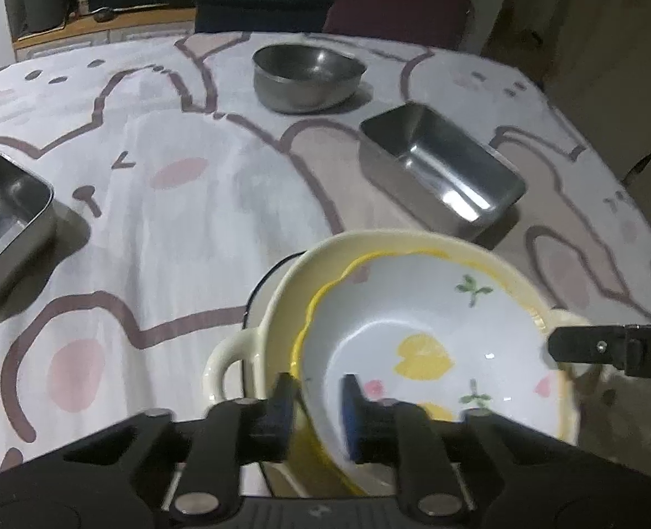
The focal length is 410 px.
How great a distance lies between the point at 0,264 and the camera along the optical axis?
0.650 feet

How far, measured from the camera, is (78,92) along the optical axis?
14.36 inches

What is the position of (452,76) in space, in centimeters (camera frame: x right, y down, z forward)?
(18.0, -26.9, 52.7)

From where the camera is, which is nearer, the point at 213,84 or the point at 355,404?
the point at 355,404

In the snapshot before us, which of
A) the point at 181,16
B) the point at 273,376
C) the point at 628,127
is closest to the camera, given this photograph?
the point at 273,376

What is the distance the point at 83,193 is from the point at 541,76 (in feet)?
10.055

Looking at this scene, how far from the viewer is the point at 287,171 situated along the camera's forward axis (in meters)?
0.340

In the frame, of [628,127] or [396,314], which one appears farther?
[628,127]

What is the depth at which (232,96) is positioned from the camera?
39.4 centimetres

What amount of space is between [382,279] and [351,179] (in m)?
0.149

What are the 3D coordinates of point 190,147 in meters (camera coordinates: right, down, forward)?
(-0.117, -0.103, 0.337)

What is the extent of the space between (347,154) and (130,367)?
0.846 feet

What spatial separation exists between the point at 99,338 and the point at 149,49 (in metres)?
0.389

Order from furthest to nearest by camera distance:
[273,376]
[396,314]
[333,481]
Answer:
1. [396,314]
2. [273,376]
3. [333,481]

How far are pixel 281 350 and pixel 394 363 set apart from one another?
70mm

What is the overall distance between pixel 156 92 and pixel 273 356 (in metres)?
0.336

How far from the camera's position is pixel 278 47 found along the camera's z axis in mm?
389

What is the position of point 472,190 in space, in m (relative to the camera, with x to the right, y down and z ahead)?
(0.137, -0.070, 0.366)

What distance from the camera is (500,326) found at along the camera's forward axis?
23.0 cm

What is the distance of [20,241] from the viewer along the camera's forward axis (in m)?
0.209

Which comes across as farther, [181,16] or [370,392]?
[181,16]

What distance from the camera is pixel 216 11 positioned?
960mm

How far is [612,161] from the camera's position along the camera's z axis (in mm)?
2091
